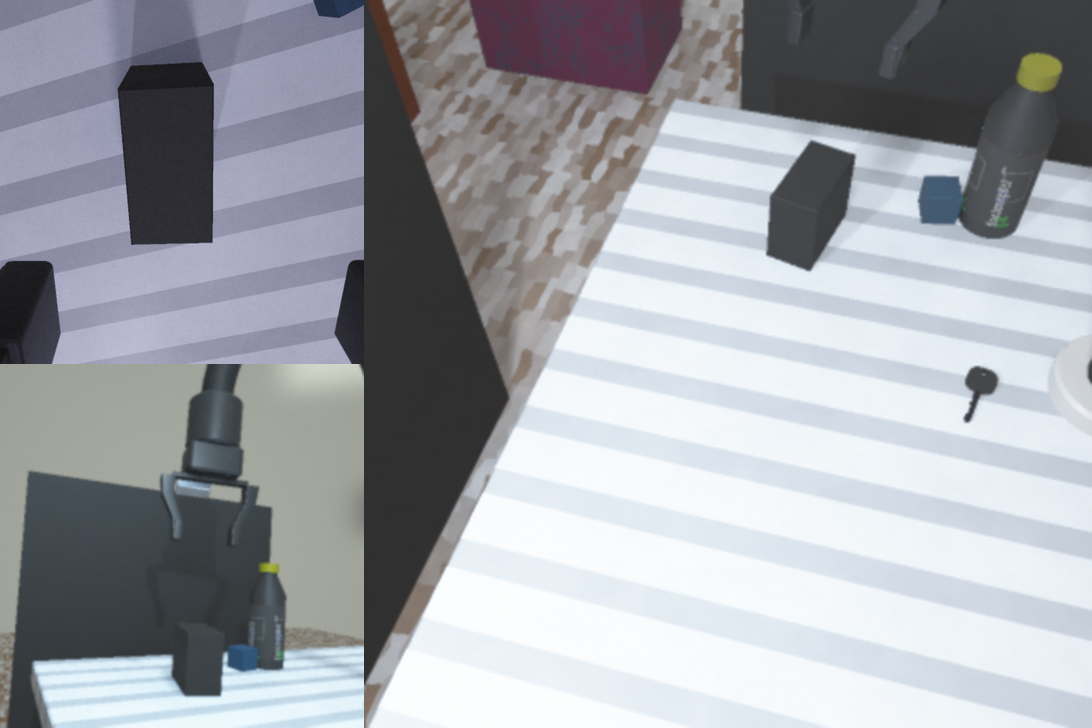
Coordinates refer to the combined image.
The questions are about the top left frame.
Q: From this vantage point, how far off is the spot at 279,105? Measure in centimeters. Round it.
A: about 25 cm
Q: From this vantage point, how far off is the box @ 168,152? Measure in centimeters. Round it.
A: about 19 cm
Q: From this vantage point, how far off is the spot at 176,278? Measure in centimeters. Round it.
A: about 30 cm
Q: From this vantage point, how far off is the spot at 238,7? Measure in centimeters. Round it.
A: about 23 cm
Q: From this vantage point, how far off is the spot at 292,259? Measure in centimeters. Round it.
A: about 30 cm
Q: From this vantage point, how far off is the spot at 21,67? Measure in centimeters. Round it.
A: about 24 cm
